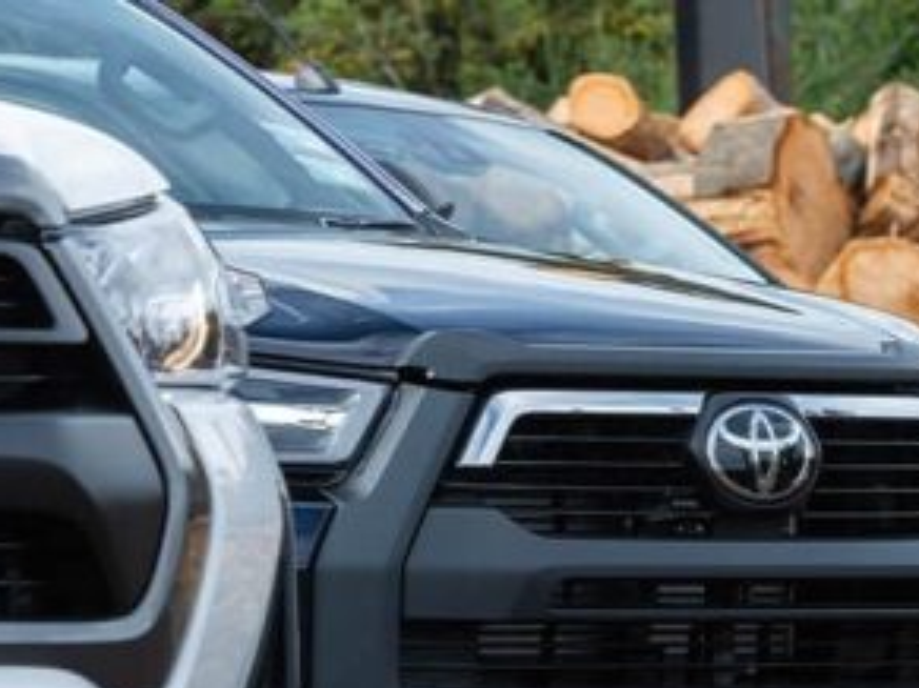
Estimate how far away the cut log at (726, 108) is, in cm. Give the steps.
Edges: (676, 133), (765, 84)
Physical size ≈ 29.3 cm
Size in the image = √((765 - 676)² + (133 - 84)²) = 102 px
Focal length ≈ 4500 px
Distance from the camera = focal length × physical size / size in the image = 4500 × 29.3 / 102 = 1292.6 cm
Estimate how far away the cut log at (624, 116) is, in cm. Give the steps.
Edges: (563, 94), (677, 152)
Physical size ≈ 36.9 cm
Size in the image = √((677 - 563)² + (152 - 94)²) = 128 px
Distance from the camera = focal length × physical size / size in the image = 4500 × 36.9 / 128 = 1297.3 cm
